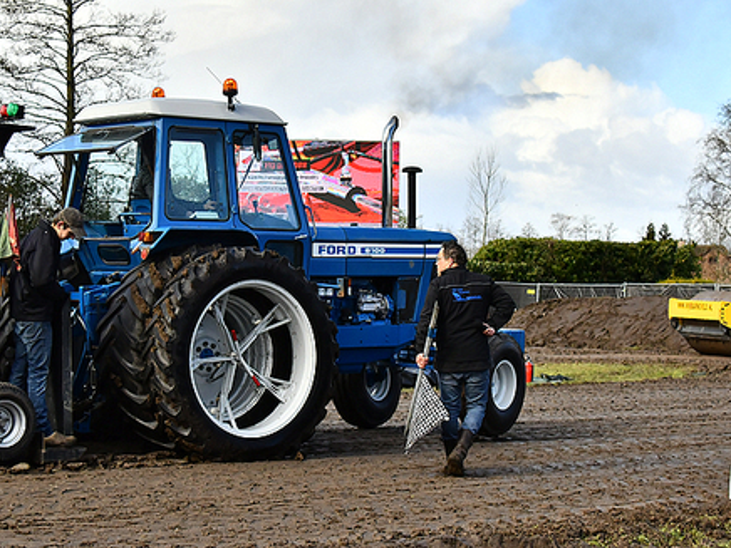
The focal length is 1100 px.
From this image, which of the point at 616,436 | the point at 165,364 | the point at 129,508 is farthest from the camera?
the point at 616,436

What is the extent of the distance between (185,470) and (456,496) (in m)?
1.93

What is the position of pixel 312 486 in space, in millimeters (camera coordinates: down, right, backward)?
(1416, -352, -7291)

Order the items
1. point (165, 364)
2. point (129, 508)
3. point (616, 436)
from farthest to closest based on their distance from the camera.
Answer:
point (616, 436) > point (165, 364) > point (129, 508)

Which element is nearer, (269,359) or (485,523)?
(485,523)

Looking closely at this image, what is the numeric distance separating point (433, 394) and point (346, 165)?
17.0 m

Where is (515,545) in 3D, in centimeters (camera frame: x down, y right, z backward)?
(144, 80, -584)

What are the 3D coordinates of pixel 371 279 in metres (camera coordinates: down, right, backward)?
(0.05, 0.05, -10.23)

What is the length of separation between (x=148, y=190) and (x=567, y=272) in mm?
29575

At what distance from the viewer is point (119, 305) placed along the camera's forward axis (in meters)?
7.80

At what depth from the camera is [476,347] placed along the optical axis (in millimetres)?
8320

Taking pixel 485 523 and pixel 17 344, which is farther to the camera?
pixel 17 344

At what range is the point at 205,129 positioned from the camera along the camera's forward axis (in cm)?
844

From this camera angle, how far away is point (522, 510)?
268 inches

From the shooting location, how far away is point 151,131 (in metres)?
8.30

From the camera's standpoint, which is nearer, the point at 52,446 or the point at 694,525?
the point at 694,525

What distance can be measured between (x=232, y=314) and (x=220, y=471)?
1396 millimetres

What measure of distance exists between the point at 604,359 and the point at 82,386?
16241 millimetres

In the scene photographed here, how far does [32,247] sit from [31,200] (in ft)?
48.5

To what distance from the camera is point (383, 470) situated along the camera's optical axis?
8.15 m

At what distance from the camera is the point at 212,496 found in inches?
266

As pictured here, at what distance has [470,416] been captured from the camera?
324 inches

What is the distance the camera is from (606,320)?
92.9 feet
